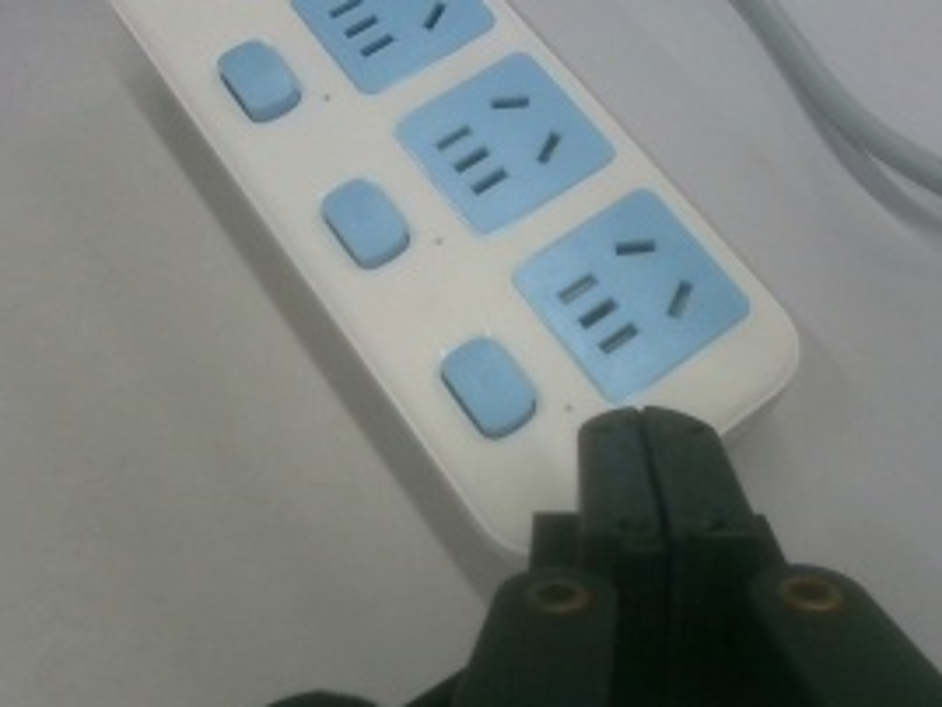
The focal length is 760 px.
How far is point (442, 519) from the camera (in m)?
0.161
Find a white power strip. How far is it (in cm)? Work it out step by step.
Position in the image: (530, 288)
Edges: (312, 297), (589, 95)
Apparent size = √((589 − 312)² + (297 − 95)²) = 343 px
Physical size ≈ 7.0 cm
Distance from the camera = focal length × physical size ÷ apparent size = 760 × 7.0 ÷ 343 = 15.5 cm
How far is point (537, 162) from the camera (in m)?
0.153
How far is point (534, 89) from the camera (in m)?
0.158
